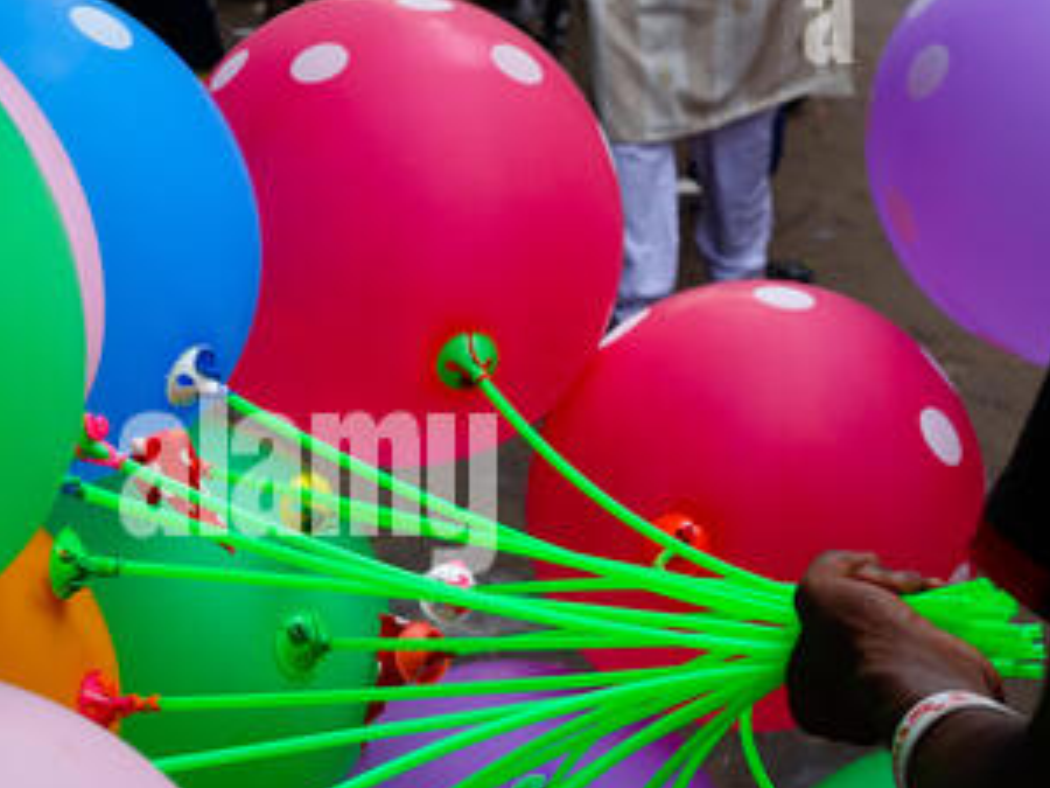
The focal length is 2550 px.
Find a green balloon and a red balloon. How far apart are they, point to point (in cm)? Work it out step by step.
Green balloon: pixel (225, 663), depth ≈ 150.8 cm
Red balloon: pixel (418, 208), depth ≈ 146.8 cm
Gap across the image ≈ 28.7 cm
Depth gap = 150.8 − 146.8 = 4.0 cm
Distance = √(gap across the image² + depth gap²) = √(28.7² + 4.0²) = 29.0 cm
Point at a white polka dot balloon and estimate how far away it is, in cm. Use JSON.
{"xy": [764, 439], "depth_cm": 149.8}
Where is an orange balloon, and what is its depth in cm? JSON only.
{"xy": [36, 632], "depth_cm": 137.8}
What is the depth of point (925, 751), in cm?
106.8
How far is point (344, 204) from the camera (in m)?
1.477
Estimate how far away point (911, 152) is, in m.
1.529
